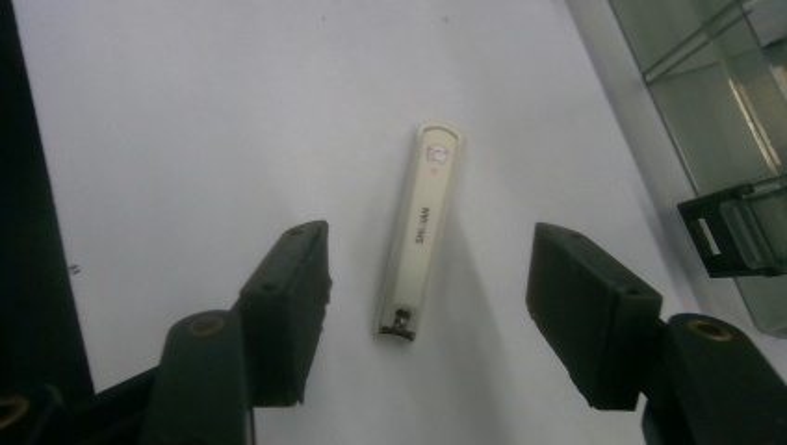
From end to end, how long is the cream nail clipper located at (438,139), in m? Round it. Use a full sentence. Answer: The longest visible dimension of the cream nail clipper located at (438,139) is 0.07 meters.
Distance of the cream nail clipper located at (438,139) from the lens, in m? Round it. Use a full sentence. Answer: From the viewpoint of this photo, the cream nail clipper located at (438,139) is 0.13 meters away.
